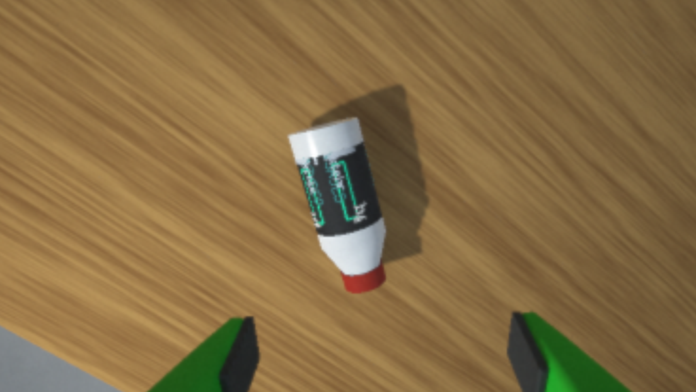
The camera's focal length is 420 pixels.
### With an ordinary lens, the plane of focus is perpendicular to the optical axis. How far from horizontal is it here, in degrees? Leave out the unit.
13

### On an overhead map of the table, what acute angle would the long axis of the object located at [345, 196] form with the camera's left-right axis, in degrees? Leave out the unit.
75

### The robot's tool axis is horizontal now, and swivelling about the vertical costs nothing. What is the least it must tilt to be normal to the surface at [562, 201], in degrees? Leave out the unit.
90

